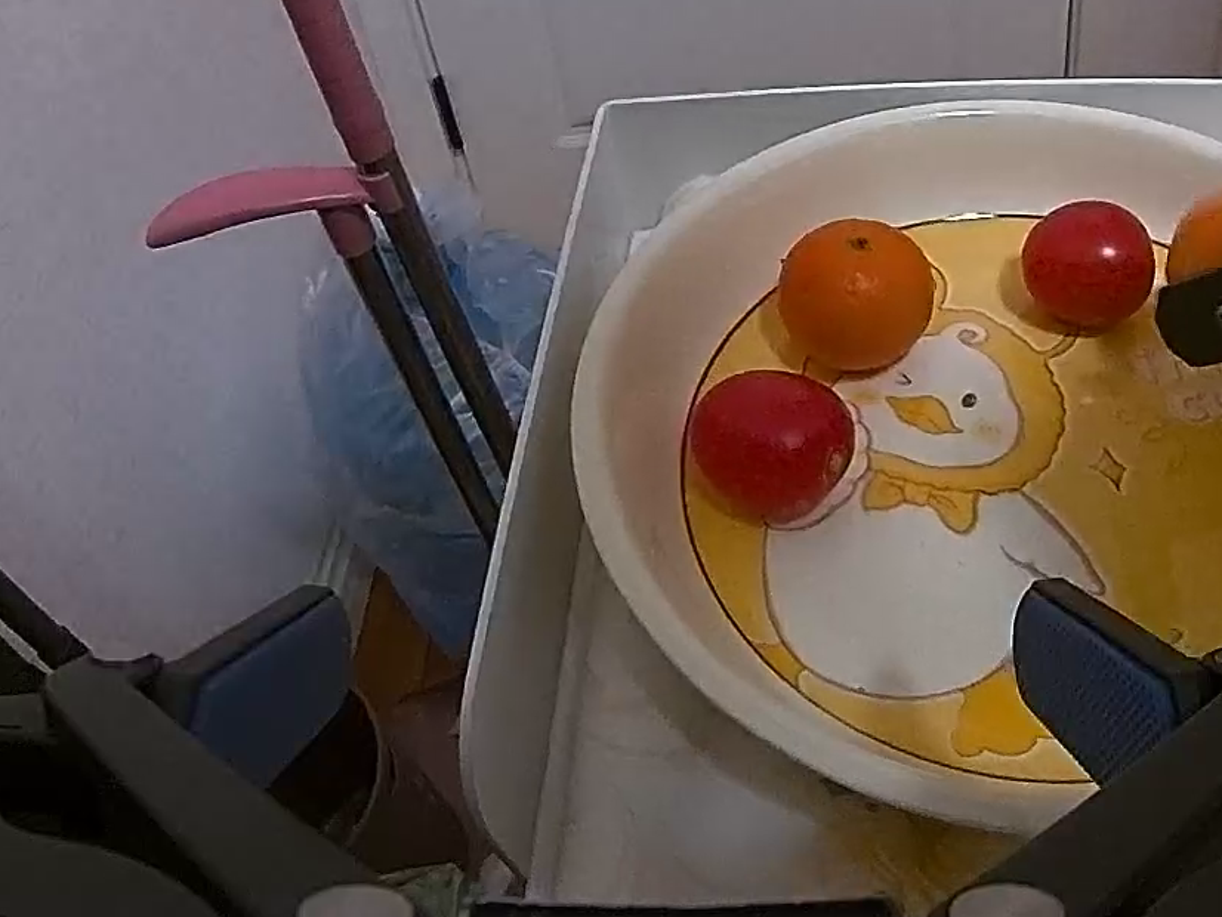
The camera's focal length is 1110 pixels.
Query: In this photo, with respect to the white tray located at [610, 780], does the orange located at [857, 286] appear left or right?
1: left
2: right
Result: 2
Query: Seen in the photo, is the white tray located at [610, 780] positioned left or right of the plate located at [1128, 472]?
1: left
2: right
Result: 1
Query: Does the orange located at [857, 286] span more than 7 cm in width?
1: Yes
2: No
Result: 2
Query: To head to the plate located at [1128, 472], should the orange located at [857, 286] move down or up in the image?
1: up
2: down
Result: 2
